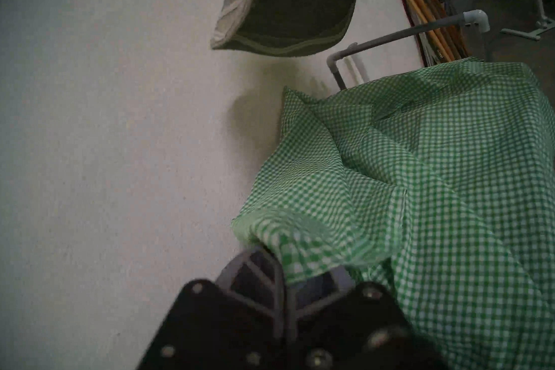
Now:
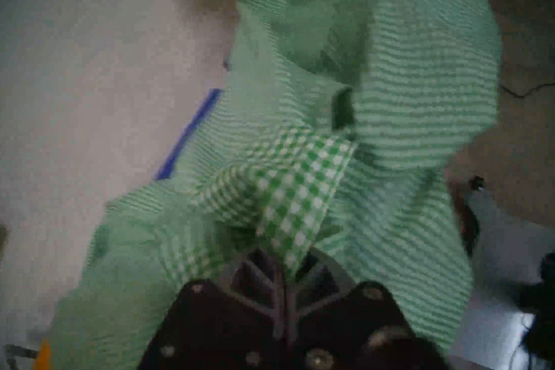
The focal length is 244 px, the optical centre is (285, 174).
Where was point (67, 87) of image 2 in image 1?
[97, 299]
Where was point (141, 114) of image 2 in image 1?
hidden
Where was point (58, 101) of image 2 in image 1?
[86, 317]
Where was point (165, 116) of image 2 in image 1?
hidden
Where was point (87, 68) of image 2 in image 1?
[123, 272]
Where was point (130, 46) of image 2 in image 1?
[179, 233]
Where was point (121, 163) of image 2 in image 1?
out of view
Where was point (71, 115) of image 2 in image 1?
[103, 333]
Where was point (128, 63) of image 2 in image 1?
[176, 256]
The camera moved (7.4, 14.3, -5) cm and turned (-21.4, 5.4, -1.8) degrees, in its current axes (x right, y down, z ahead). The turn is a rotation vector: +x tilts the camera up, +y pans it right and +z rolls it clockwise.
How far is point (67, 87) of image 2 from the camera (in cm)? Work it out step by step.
In image 1: (97, 299)
Lens distortion: too large to triangulate
Depth ≈ 25.7 cm
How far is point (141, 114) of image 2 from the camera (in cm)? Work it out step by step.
In image 1: hidden, so can't triangulate
Depth ≈ 34.3 cm
